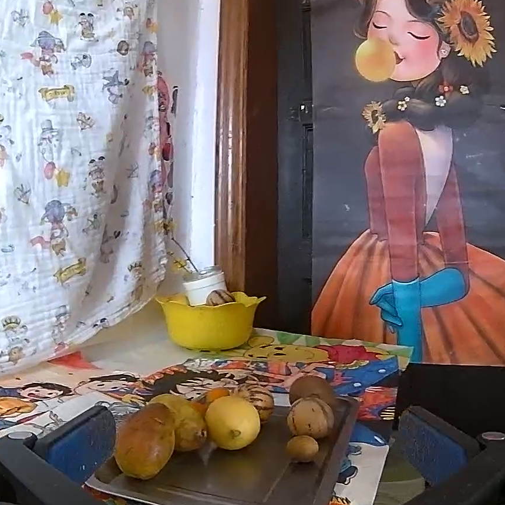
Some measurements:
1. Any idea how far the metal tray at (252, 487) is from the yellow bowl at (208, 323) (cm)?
Roughly 48.4 cm in a straight line.
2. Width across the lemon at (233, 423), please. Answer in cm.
Just about 5.4 cm.
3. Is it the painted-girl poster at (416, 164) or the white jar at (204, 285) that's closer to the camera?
The closer one is the white jar.
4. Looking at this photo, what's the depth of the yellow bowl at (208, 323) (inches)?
Roughly 31.9 in from the viewpoint.
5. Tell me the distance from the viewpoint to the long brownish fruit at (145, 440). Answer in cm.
Estimated at 35.1 cm.
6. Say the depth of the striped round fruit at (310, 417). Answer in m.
Looks like 0.437 m.
